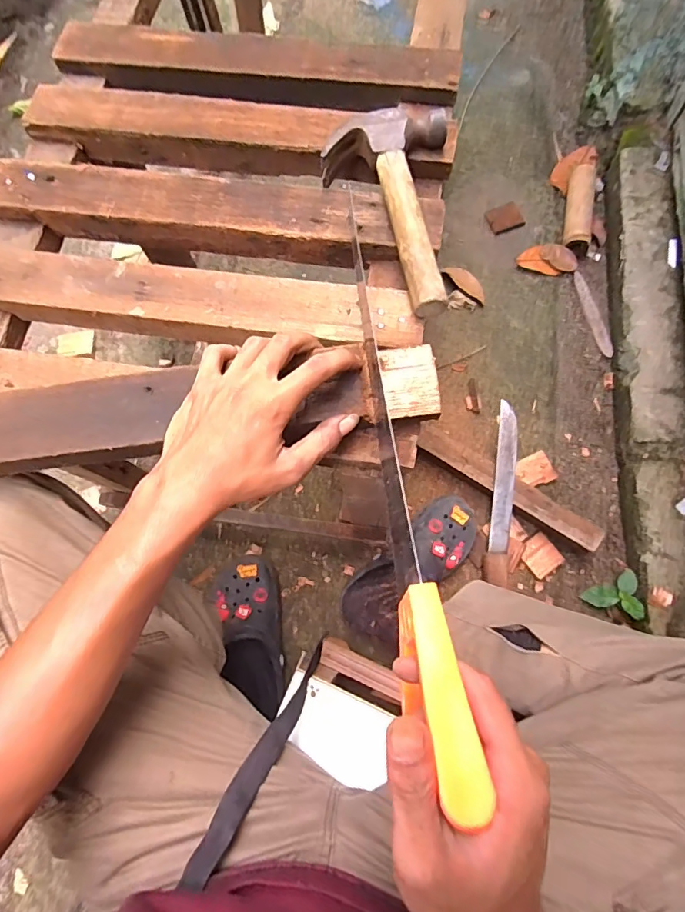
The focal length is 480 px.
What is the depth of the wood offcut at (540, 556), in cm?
78.4
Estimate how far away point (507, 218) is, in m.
0.974
